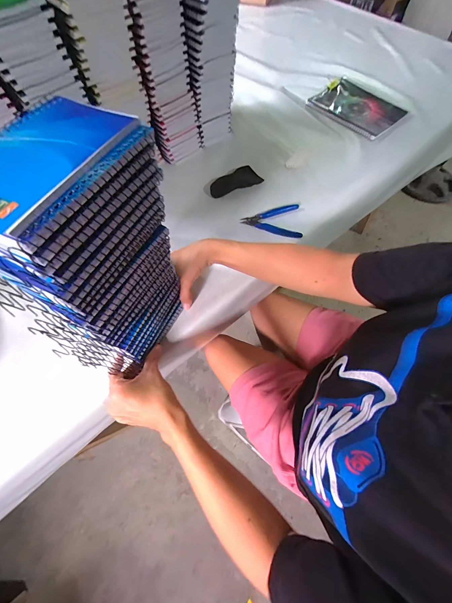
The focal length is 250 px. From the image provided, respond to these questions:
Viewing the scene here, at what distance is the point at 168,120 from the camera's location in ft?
1.647

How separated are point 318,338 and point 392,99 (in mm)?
731

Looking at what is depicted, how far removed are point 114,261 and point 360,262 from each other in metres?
0.282

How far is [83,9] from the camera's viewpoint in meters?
0.325

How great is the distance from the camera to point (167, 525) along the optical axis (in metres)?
0.947

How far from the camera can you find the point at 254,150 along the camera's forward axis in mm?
622

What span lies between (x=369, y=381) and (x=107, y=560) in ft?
3.694

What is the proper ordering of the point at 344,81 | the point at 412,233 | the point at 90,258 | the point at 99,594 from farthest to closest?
1. the point at 412,233
2. the point at 99,594
3. the point at 344,81
4. the point at 90,258

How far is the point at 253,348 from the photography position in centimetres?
62.1

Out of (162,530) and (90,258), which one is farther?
(162,530)

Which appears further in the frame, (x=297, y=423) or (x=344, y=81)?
(x=344, y=81)

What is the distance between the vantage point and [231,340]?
2.055ft

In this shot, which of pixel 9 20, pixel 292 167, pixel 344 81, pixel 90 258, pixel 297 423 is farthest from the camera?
pixel 344 81

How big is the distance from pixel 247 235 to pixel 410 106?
686mm

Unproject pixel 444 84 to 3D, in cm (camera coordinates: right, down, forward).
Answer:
(60.7, -60.3, 70.3)

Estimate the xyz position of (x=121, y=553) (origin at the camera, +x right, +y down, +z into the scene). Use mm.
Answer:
(-363, 868, 866)

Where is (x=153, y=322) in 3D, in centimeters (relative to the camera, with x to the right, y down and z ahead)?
(-10.4, 3.1, 35.8)

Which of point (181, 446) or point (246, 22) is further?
point (246, 22)

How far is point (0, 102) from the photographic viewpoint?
351 millimetres

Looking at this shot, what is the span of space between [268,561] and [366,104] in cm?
93.1

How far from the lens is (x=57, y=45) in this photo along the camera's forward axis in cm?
33.0

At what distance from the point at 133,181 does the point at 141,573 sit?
48.22 inches

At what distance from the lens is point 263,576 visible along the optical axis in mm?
246
